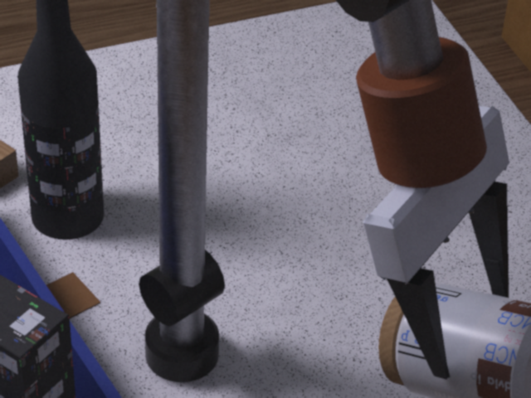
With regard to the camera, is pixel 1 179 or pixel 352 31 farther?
pixel 352 31

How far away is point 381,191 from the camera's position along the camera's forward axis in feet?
5.22

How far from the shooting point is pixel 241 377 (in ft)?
4.57

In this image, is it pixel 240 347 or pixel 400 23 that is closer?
pixel 400 23

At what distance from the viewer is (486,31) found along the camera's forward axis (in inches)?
128.13

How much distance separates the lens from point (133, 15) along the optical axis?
3251 millimetres

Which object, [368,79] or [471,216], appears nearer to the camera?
[368,79]

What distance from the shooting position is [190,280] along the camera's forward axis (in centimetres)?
131.1

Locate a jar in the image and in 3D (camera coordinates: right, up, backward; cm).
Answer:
[470,347], at (14.1, -10.1, -101.1)

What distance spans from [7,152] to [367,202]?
0.39 metres

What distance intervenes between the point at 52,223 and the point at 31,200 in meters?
0.03

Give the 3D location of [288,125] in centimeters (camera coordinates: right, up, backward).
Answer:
(2.6, 8.3, -166.7)

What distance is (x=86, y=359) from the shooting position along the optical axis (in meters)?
1.30

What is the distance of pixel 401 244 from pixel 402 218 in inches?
0.65

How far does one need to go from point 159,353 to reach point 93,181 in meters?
0.21

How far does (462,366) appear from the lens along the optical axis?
1014 mm

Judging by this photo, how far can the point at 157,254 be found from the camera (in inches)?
59.40

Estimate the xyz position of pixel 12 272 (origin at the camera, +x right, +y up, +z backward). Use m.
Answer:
(-0.242, -0.070, -1.414)
